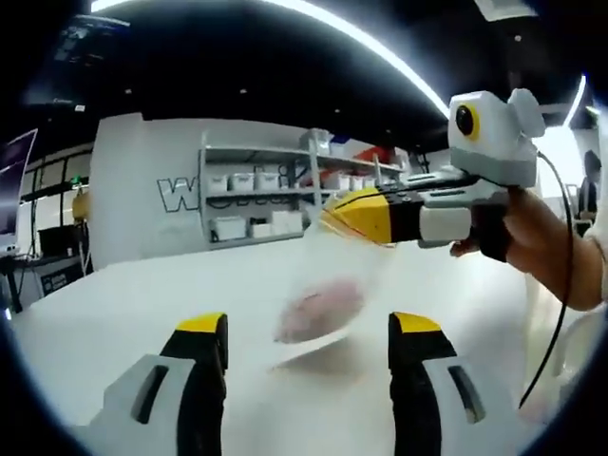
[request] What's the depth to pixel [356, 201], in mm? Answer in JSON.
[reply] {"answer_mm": 131}
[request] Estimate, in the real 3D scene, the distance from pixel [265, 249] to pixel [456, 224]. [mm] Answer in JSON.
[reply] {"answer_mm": 891}
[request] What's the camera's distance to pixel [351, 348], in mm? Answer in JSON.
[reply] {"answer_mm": 158}
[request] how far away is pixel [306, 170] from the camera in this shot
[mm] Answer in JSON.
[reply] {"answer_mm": 3928}
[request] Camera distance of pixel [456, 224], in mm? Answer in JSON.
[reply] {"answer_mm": 94}
